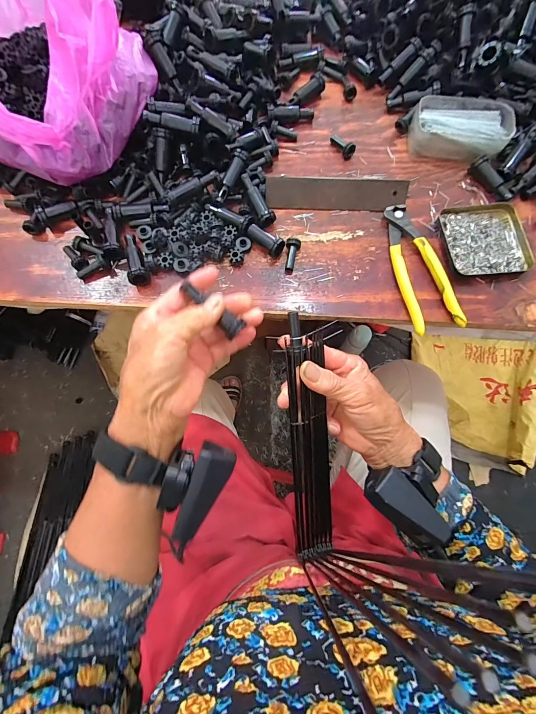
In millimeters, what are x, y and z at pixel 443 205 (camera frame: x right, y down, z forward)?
(225, -195, 413)

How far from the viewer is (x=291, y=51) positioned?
1.556ft

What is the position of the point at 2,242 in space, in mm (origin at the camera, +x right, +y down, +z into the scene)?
(-335, -144, 406)

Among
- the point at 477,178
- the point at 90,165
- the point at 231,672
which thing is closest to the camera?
the point at 231,672

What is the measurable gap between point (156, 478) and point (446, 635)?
232mm

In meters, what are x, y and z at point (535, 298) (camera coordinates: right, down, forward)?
(0.313, -0.068, 0.376)

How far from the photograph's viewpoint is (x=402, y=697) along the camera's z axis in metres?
0.176

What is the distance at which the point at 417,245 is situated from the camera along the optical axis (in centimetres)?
38.8

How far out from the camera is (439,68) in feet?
1.387

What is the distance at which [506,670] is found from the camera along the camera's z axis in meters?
0.195

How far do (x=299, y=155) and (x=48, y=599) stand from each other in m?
0.531

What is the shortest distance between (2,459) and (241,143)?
112.9 cm

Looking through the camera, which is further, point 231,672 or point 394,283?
point 394,283

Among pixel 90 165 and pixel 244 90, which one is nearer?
pixel 90 165

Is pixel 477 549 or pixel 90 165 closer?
pixel 477 549

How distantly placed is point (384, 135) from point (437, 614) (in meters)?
0.543

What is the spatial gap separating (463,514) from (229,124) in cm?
50.0

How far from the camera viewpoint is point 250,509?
1.568 ft

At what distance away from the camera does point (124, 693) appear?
22.7cm

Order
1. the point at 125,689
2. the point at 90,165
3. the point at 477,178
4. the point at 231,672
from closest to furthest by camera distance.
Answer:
the point at 231,672 → the point at 125,689 → the point at 90,165 → the point at 477,178

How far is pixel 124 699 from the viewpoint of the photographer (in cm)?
22.5

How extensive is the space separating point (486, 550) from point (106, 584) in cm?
30.5

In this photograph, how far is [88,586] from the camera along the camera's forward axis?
22.5 cm
